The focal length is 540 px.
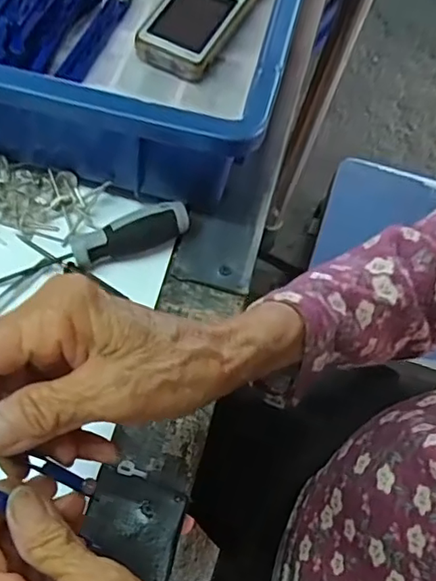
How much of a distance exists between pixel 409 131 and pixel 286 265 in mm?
580

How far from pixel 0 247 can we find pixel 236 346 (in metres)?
0.217

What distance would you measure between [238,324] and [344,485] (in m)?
0.123

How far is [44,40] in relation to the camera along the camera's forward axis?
448mm

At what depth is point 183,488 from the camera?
29.3 cm

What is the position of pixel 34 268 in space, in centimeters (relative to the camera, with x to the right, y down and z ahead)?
(-12.1, -1.1, 36.0)

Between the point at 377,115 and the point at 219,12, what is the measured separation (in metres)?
1.178

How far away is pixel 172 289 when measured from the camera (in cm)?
37.2

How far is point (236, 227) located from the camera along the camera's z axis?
40.1 cm

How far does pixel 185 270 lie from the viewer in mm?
379

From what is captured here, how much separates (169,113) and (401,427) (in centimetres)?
21.0

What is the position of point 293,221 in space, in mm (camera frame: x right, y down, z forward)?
(149, -120, 1322)

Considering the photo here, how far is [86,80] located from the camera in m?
0.447

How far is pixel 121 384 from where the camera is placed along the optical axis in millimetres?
189

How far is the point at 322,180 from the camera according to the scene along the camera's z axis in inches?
58.01

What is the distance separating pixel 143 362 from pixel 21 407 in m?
0.048

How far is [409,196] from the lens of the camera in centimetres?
123.6

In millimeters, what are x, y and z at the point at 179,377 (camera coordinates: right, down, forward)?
(-15, 34, 202)
